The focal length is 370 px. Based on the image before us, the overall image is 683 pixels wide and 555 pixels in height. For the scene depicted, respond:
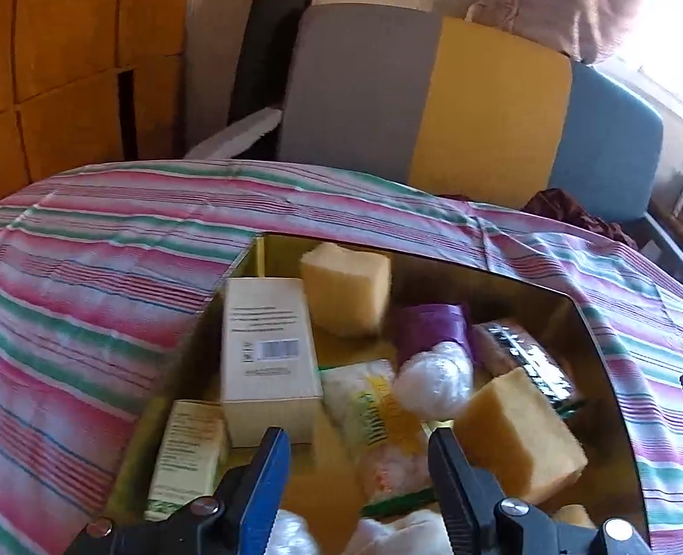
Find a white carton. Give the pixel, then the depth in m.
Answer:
(270, 357), 0.190 m

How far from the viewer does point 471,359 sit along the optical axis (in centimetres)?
24.4

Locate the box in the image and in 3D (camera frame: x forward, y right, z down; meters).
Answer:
(597, 399), at (0.202, 0.181, 0.079)

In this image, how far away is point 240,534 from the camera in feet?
0.205

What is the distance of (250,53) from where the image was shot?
3.084 feet

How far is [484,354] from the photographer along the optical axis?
254mm

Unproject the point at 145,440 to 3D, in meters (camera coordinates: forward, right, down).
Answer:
(0.149, -0.098, 0.075)

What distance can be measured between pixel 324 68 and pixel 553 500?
102.2 cm

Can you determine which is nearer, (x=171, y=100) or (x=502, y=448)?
(x=502, y=448)

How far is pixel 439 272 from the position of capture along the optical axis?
0.289 metres

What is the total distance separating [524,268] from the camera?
1.297 ft

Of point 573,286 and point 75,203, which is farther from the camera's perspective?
point 75,203

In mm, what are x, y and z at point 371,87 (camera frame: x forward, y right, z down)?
(883, 74, -508)

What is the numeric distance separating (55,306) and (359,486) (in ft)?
1.038

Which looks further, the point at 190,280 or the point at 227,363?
the point at 190,280

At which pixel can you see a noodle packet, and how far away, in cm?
(384, 429), 18.5 cm

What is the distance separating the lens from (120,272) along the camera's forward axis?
1.053 ft

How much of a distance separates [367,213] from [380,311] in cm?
20.9

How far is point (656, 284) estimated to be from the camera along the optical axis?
0.448 m

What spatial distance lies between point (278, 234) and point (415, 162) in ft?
2.461
